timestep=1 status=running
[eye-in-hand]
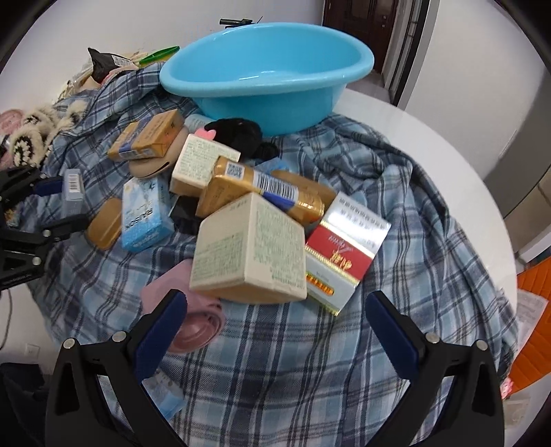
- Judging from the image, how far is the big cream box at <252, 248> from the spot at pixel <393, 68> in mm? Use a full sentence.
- The vector from the big cream box at <252, 248> to the spot at pixel <393, 68> has a length of 3503 millimeters.
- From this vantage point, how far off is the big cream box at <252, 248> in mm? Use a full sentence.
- The range from the camera to the big cream box at <252, 248> is 112 millimeters.
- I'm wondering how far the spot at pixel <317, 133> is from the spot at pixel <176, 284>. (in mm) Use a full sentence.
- The 3D distance between the spot at pixel <176, 284> and the spot at pixel <317, 133> comes to 263 millimeters.
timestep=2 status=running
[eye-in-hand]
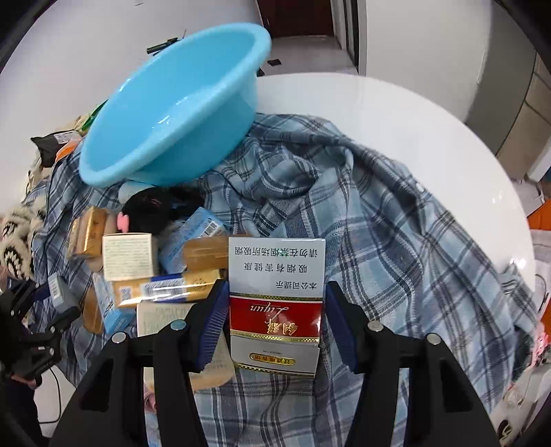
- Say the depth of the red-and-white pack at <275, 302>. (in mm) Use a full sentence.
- The image puts the red-and-white pack at <275, 302> at a depth of 111 millimeters.
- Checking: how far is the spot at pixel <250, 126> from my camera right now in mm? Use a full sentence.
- From the lens, the spot at pixel <250, 126> is about 254 millimeters away.
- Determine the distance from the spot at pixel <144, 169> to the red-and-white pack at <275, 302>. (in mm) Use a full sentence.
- The distance of the spot at pixel <144, 169> from the red-and-white pack at <275, 302> is about 180 millimeters.
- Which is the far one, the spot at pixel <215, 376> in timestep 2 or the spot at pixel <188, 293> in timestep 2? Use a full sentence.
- Of the spot at pixel <215, 376> in timestep 2 and the spot at pixel <188, 293> in timestep 2, the one with the larger depth is the spot at pixel <188, 293> in timestep 2.
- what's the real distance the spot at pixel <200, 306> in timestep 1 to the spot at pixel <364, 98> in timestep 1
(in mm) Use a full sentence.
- From the spot at pixel <200, 306> in timestep 1 to the spot at pixel <364, 98> in timestep 1 it is 521 millimeters.
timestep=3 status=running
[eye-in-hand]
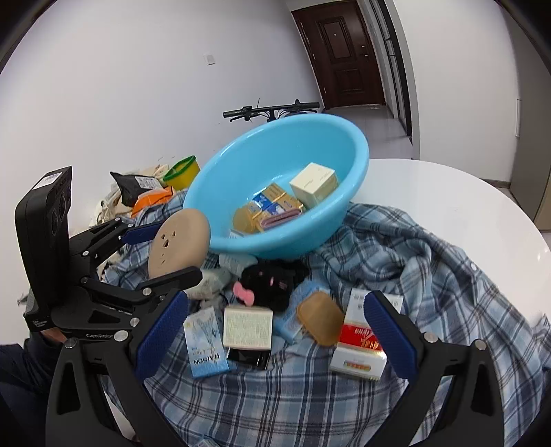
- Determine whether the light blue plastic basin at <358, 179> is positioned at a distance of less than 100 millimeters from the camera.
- No
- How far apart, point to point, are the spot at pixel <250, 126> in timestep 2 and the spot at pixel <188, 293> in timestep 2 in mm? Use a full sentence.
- The estimated distance from the spot at pixel <188, 293> in timestep 2 to the spot at pixel <250, 126> in timestep 2 is 221 millimeters.
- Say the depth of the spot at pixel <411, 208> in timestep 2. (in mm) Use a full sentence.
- The distance between the lens and the spot at pixel <411, 208> in timestep 2 is 164 millimeters.
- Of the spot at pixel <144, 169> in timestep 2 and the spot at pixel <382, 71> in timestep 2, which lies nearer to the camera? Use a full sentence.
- For the spot at pixel <144, 169> in timestep 2 versus the spot at pixel <382, 71> in timestep 2, closer to the camera is the spot at pixel <144, 169> in timestep 2.
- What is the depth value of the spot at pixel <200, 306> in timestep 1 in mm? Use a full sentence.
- The distance from the camera to the spot at pixel <200, 306> in timestep 1 comes out to 134 millimeters.
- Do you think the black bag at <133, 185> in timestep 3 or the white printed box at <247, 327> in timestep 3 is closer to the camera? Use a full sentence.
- Between the black bag at <133, 185> in timestep 3 and the white printed box at <247, 327> in timestep 3, the one closer to the camera is the white printed box.
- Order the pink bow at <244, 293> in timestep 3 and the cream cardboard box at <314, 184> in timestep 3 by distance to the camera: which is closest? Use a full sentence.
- Out of the pink bow at <244, 293> in timestep 3 and the cream cardboard box at <314, 184> in timestep 3, closest to the camera is the pink bow.
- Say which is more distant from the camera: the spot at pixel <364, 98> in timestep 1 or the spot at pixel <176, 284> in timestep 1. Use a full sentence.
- Looking at the spot at pixel <364, 98> in timestep 1 and the spot at pixel <176, 284> in timestep 1, the one further back is the spot at pixel <364, 98> in timestep 1.
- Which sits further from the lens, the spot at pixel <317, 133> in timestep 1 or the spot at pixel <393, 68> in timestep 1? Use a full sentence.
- As for the spot at pixel <393, 68> in timestep 1 and the spot at pixel <317, 133> in timestep 1, the farther away is the spot at pixel <393, 68> in timestep 1.
